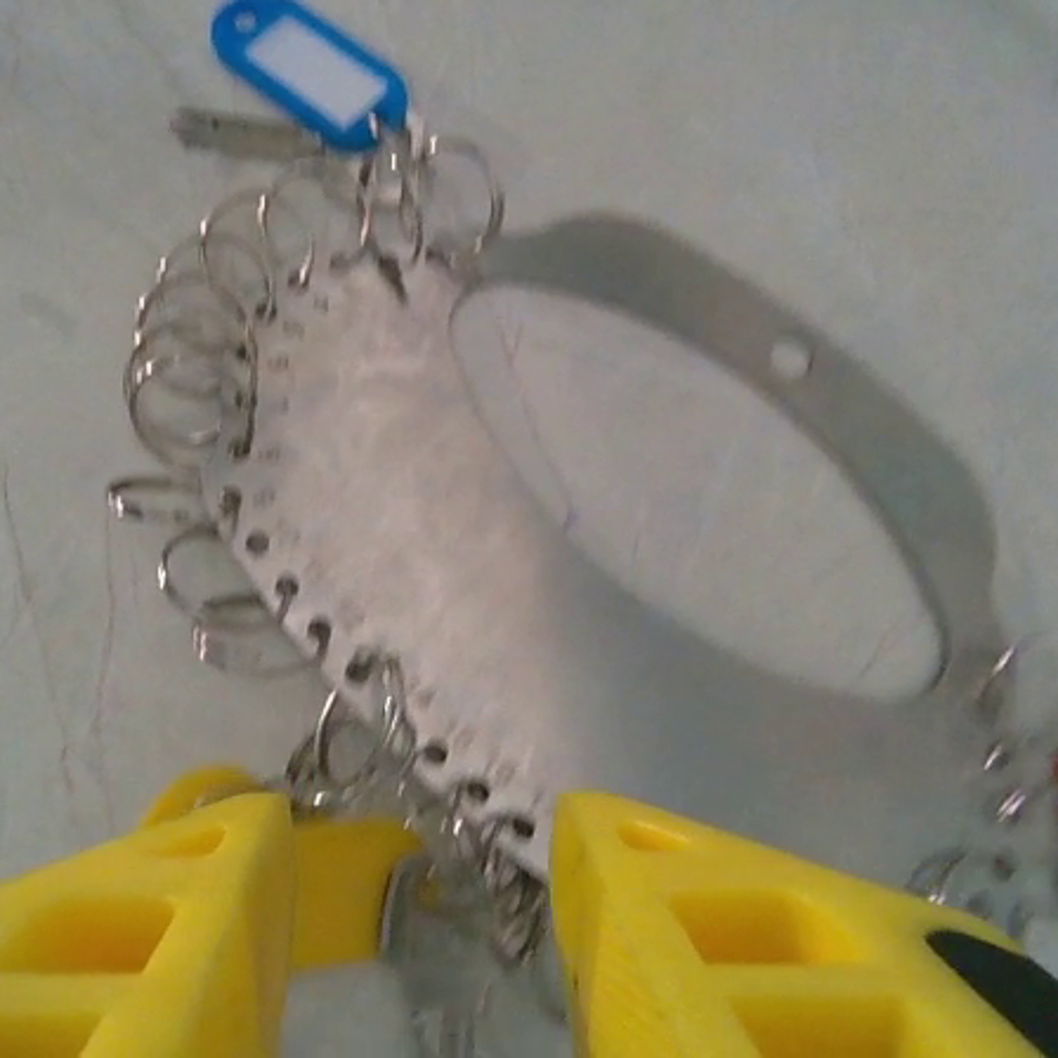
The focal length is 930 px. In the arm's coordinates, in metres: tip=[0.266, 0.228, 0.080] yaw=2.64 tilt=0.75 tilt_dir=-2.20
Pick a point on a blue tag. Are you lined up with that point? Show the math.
Blue tag: at (270, 41)
Going straight down, the gripper lands at: (376, 814)
Error right in the picture ≈ -0.023 m
Error up in the picture ≈ 0.158 m
Picture right, in the arm's axes = (cos(yaw), sin(yaw)) = (cos(2.64), sin(2.64)) = (-0.877, 0.481)
Picture up, in the arm's axes = (-sin(yaw), cos(yaw)) = (-0.481, -0.877)
Move = error right * picture right + error up * picture up = -0.023 * (-0.877, 0.481) + 0.158 * (-0.481, -0.877) = (-0.056, -0.150) m
New position = tip + move = (0.266, 0.228) + (-0.056, -0.150) = (0.210, 0.078) m
Distance to move = sqrt((-0.056)^2 + (-0.150)^2) = 0.160 m
Lined up (within 0.02 m)? 0.160 >= 0.02, so no
